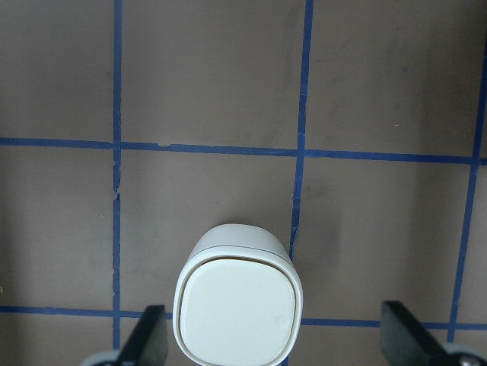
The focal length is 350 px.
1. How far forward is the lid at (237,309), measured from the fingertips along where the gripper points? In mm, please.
To be level with the lid at (237,309), the gripper must still advance 183 millimetres.
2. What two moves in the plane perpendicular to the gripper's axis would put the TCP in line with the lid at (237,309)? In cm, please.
In the gripper frame, pointing the fingers straight at the lid at (237,309) calls for a shift of 2.0 centimetres to the left and 8.4 centimetres down.
